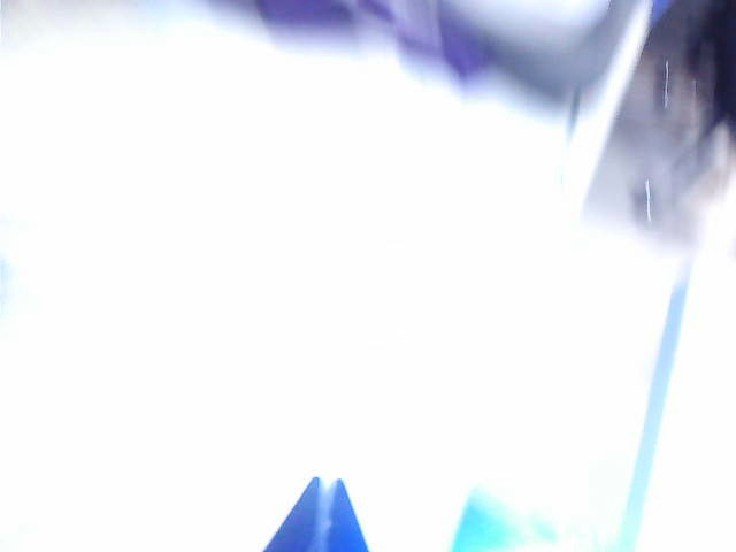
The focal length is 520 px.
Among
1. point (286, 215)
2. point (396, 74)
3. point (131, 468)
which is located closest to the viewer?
point (131, 468)

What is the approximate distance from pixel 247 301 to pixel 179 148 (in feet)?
0.366

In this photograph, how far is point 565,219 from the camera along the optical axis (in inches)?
15.78

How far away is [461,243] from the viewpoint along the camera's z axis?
14.21 inches

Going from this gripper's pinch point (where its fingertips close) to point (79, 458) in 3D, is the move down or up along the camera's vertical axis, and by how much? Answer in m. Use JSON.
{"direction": "down", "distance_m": 0.046}

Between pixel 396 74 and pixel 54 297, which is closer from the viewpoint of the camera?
pixel 54 297

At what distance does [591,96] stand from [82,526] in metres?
0.470

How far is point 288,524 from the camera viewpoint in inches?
3.17

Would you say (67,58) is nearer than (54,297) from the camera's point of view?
No

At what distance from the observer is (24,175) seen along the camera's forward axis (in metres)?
0.295

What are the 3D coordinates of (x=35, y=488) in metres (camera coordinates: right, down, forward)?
(-0.153, 0.094, 0.234)

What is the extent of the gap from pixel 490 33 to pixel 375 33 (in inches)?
3.70

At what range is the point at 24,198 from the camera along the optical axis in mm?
290

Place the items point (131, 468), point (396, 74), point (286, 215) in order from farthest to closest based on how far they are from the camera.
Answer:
1. point (396, 74)
2. point (286, 215)
3. point (131, 468)

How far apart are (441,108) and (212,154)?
0.614ft

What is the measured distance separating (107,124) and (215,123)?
0.064 metres

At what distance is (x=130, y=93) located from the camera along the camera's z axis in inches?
13.21

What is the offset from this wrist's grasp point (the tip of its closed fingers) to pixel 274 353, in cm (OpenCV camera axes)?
(-4.9, 0.5, 19.7)

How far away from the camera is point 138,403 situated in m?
0.262

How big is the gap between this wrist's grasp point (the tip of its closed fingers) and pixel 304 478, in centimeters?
18.6

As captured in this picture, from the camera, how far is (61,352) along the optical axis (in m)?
0.262

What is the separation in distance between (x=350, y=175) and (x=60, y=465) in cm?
23.4

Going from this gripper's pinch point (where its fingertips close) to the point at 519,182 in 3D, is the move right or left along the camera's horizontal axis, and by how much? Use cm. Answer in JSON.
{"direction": "right", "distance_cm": 11.8}

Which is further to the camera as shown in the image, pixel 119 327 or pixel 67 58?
pixel 67 58

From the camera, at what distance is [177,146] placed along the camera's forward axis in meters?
0.330

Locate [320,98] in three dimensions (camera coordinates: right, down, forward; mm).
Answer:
(-42, -130, 381)

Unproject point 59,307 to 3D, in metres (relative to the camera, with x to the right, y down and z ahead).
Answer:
(-0.165, 0.016, 0.271)
